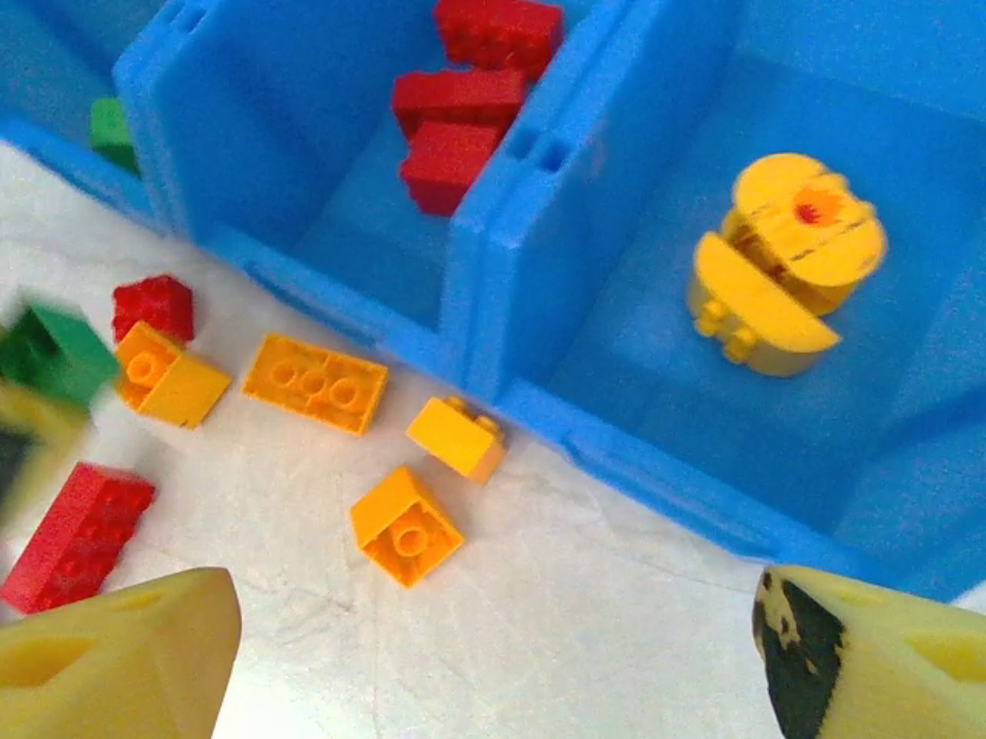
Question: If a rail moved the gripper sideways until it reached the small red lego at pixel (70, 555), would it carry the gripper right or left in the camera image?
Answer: left

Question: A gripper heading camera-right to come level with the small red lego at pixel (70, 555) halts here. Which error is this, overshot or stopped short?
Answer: overshot

